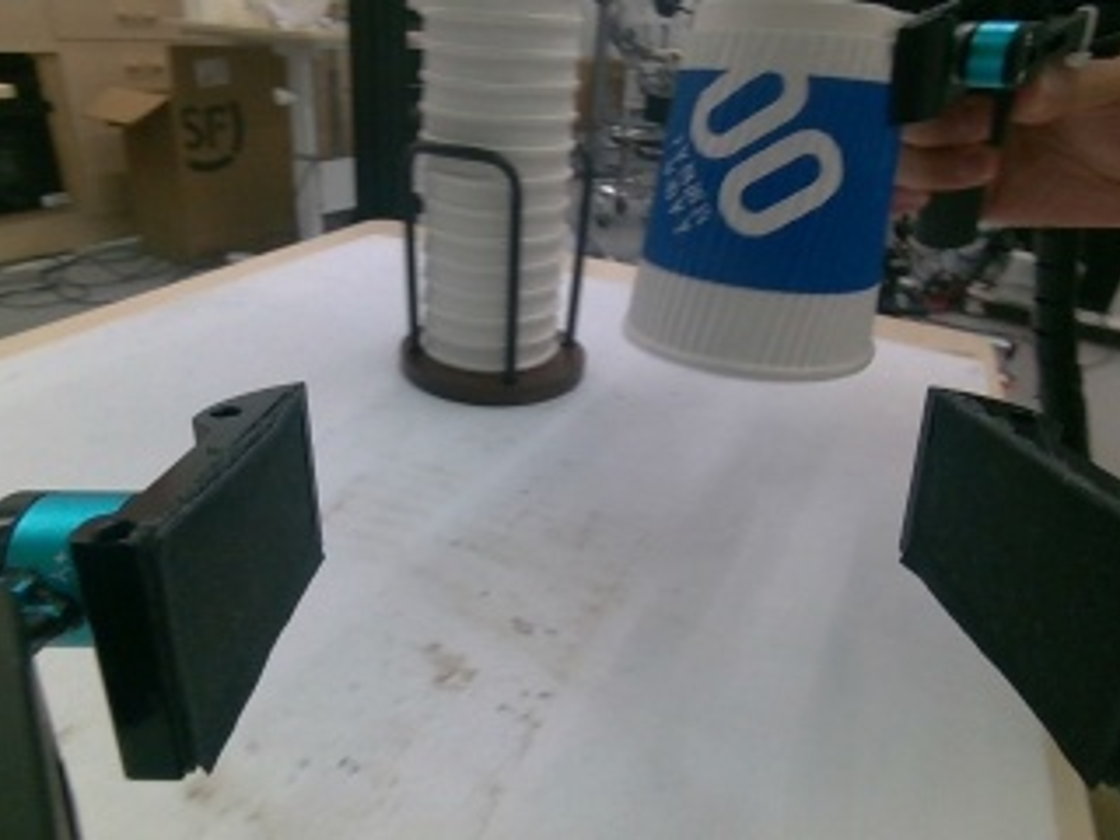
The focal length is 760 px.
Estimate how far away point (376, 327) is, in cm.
49.4
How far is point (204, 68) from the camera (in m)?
2.288
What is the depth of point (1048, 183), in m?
0.288
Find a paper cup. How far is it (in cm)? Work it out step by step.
Position in the image: (761, 257)
Edges: (658, 173), (888, 200)
Span in pixels = sqrt((888 - 658)^2 + (200 - 173)^2) = 232 px
Real span: about 6.1 cm
Distance = focal length * real span / span in pixels = 760 * 6.1 / 232 = 20.0 cm
